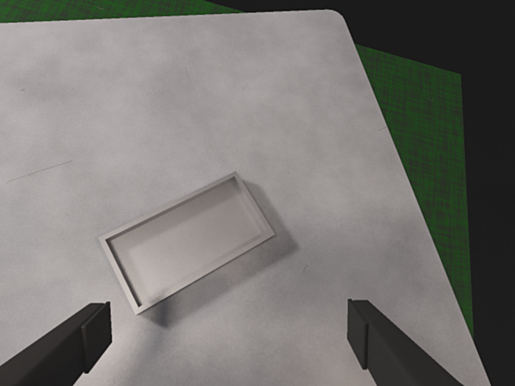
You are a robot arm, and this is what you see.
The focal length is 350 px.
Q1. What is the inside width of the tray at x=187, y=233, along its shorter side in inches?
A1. 1.8 inches

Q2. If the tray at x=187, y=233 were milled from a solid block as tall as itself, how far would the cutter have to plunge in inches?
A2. 0.3 inches

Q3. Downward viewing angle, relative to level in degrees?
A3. 67°

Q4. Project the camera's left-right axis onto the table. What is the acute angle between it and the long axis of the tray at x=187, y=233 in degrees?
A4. 31°

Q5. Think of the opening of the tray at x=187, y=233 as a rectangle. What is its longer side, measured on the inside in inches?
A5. 3.6 inches

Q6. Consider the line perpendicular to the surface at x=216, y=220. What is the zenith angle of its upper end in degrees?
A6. 0°

